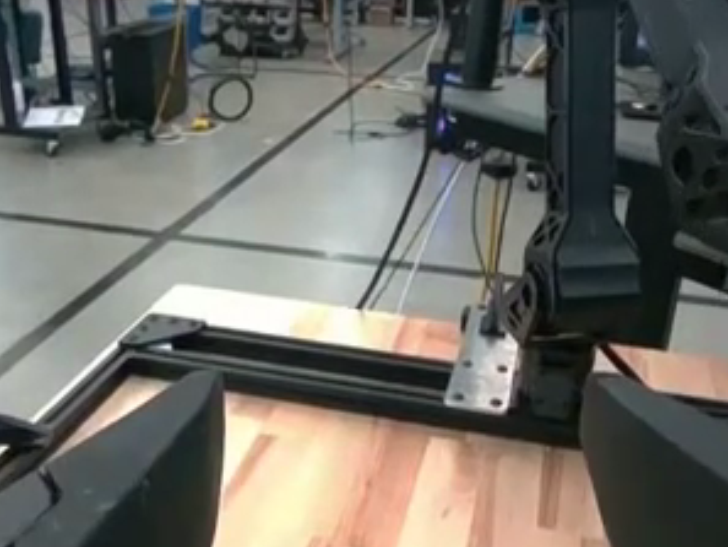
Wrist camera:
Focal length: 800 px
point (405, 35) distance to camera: 645 cm
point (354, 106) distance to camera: 516 cm
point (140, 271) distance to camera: 293 cm
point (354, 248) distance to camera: 315 cm
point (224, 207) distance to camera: 356 cm
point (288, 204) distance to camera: 357 cm
